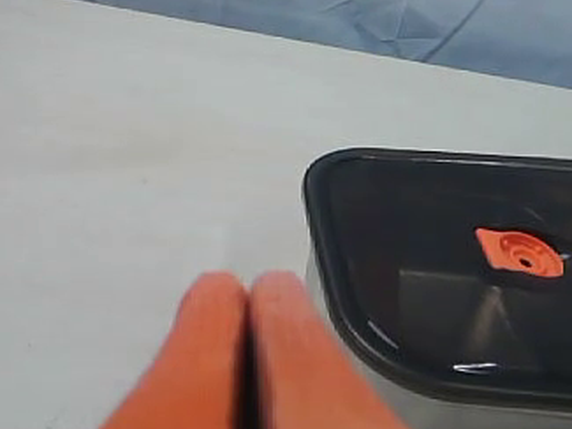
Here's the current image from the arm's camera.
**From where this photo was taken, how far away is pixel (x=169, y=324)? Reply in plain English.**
Roughly 405 mm.

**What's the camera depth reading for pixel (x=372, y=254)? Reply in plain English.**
That's 370 mm.

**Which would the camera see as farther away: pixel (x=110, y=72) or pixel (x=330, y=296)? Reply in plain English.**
Looks like pixel (x=110, y=72).

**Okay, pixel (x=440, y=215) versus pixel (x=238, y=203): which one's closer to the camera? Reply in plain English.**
Closer: pixel (x=440, y=215)

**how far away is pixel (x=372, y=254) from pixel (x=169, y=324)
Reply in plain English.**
I'd say 102 mm.

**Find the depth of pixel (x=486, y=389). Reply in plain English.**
322 mm.

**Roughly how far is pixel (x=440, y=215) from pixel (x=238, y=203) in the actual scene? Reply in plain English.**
Roughly 133 mm.

